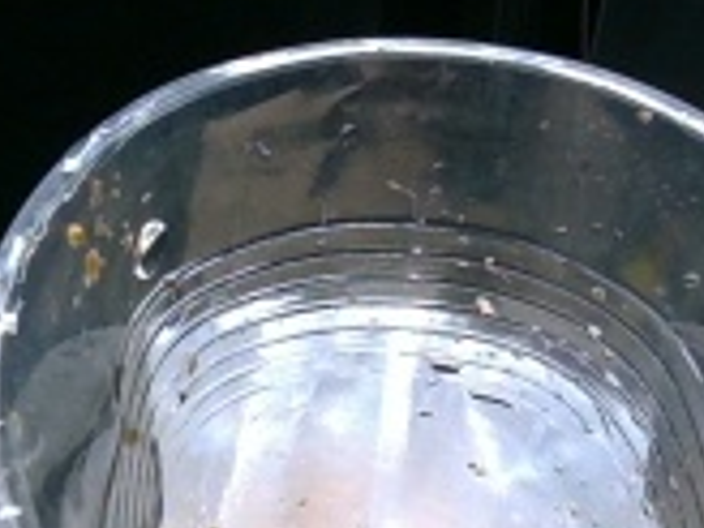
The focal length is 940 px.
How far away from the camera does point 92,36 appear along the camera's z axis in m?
1.21

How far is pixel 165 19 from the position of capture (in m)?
1.25

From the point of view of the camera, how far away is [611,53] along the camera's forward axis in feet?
4.93

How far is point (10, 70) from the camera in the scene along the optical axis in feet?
3.82
